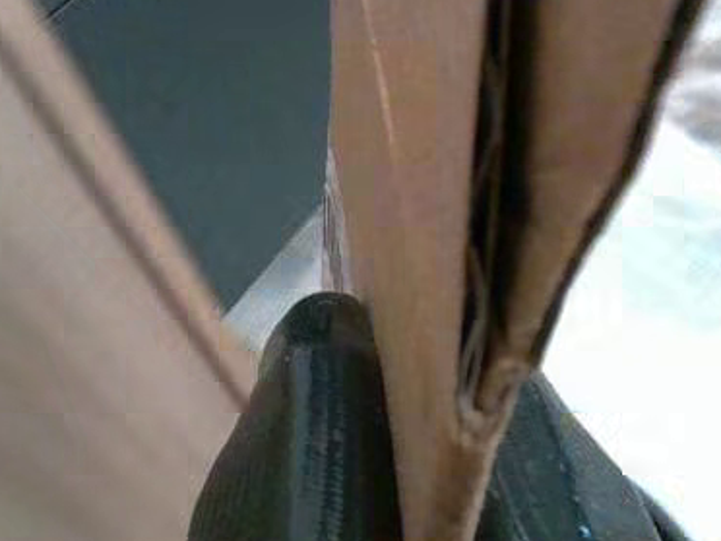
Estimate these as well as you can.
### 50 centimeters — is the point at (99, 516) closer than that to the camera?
Yes.

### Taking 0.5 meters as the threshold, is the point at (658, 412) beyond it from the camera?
Yes.

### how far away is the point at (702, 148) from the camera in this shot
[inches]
Roughly 39.8 inches.

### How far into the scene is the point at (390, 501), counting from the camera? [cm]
Roughly 6.2 centimeters.

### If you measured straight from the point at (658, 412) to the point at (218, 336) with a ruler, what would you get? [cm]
Roughly 58.2 centimeters.

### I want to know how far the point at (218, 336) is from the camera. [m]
Roughly 0.390 meters.

